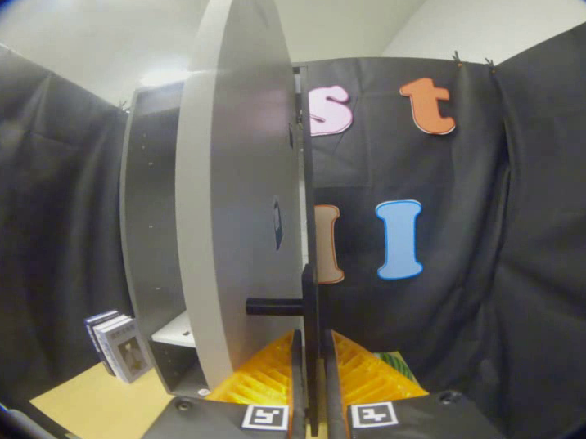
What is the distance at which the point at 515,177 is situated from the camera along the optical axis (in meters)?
0.617

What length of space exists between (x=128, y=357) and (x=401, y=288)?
918 millimetres

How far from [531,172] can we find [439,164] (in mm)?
309

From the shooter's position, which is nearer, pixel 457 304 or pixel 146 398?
pixel 146 398

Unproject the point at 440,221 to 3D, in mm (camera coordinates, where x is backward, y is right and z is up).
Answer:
(-739, 453, -4)

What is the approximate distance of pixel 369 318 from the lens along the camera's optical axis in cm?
83.9

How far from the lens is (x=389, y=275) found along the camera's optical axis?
0.804 m

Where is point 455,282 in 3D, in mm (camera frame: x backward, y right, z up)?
(-726, 518, -231)

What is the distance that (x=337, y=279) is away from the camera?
2.796 feet

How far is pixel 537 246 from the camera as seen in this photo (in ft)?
1.723

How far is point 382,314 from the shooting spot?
82.5cm

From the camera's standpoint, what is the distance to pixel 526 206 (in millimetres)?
574

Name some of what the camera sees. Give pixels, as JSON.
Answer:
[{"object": "tan floor", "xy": [101, 403]}, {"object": "thin dark vertical handle", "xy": [311, 321]}, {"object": "shoe cabinet door", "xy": [236, 207]}]

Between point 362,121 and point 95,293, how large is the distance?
49.28 inches

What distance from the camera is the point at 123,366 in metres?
0.570

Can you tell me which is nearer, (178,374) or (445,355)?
(178,374)

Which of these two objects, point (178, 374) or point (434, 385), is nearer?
point (178, 374)

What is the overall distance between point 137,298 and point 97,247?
67.2cm
